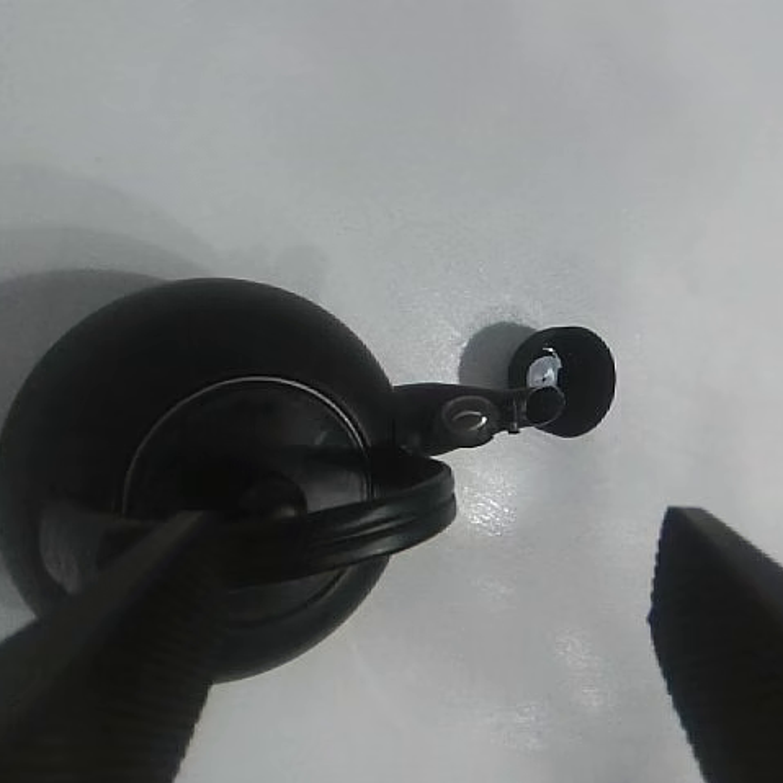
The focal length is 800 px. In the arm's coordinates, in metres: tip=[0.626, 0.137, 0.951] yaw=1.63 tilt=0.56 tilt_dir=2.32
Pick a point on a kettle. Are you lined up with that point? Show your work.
Kettle: pixel (195, 474)
Spot straight below the gripper: (247, 464)
Error right in the image ≈ -0.013 m
Error up in the image ≈ -0.002 m
Image right, in the arm's axes = (cos(yaw), sin(yaw)) = (cos(1.63), sin(1.63)) = (-0.059, 0.998)
Image up, in the arm's axes = (-sin(yaw), cos(yaw)) = (-0.998, -0.059)
Move = error right × image right + error up × image up = -0.013 × (-0.059, 0.998) + (-0.002) × (-0.998, -0.059) = (0.003, -0.013) m
Goal = tip + move = (0.626, 0.137) + (0.003, -0.013) = (0.629, 0.124) m
Distance to move = √(0.003² + (-0.013)²) = 0.013 m
Lined up (within 0.02 m)? 0.013 < 0.02, so yes
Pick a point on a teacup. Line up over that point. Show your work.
Teacup: pixel (569, 381)
Spot straight below the gripper: (247, 464)
Error right in the image ≈ 0.163 m
Error up in the image ≈ 0.017 m
Image right, in the arm's axes = (cos(yaw), sin(yaw)) = (cos(1.63), sin(1.63)) = (-0.059, 0.998)
Image up, in the arm's axes = (-sin(yaw), cos(yaw)) = (-0.998, -0.059)
Move = error right × image right + error up × image up = 0.163 × (-0.059, 0.998) + 0.017 × (-0.998, -0.059) = (-0.027, 0.162) m
Goal = tip + move = (0.626, 0.137) + (-0.027, 0.162) = (0.599, 0.299) m
Distance to move = √((-0.027)² + 0.162²) = 0.164 m
Already lined up (within 0.02 m)? 0.164 ≥ 0.02, so no
